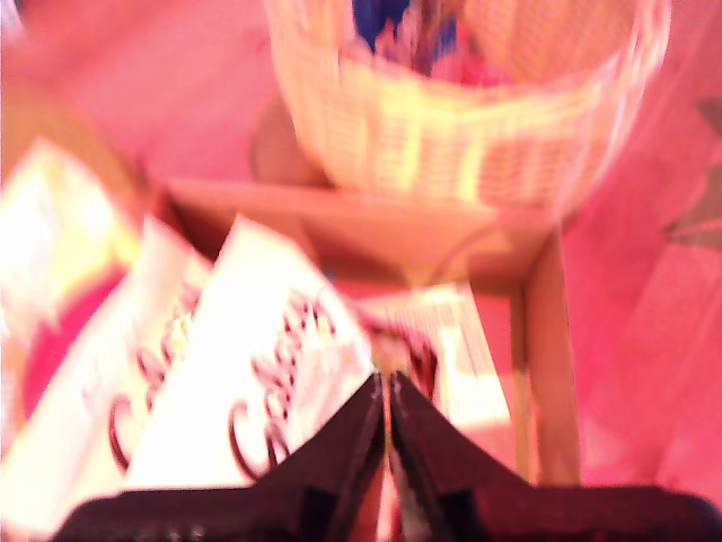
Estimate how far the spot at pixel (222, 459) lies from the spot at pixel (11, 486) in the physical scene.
0.065 meters
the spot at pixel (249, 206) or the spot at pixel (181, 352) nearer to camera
the spot at pixel (181, 352)
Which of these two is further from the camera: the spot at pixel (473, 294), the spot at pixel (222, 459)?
the spot at pixel (473, 294)
